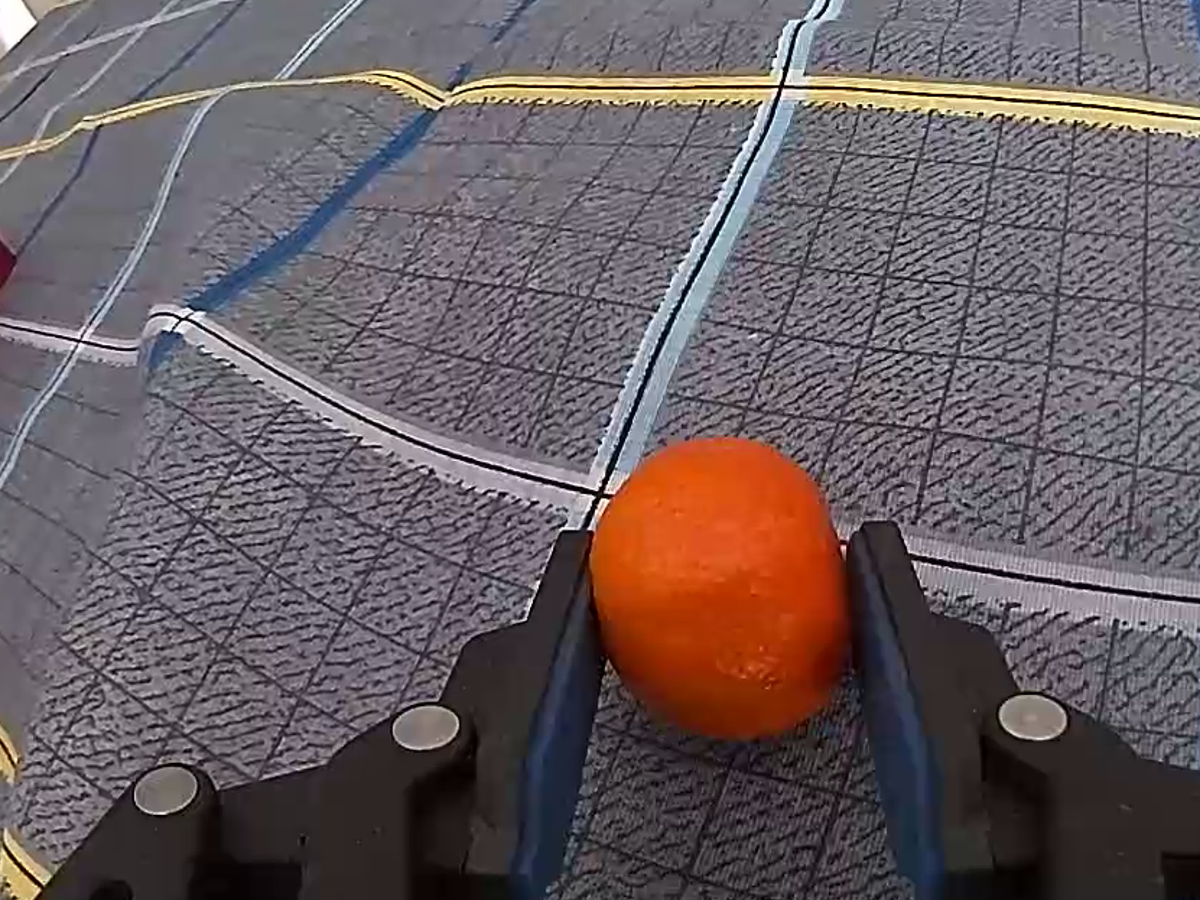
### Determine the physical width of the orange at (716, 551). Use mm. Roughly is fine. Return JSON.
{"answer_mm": 30}

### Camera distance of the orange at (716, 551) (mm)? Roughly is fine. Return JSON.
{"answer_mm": 99}

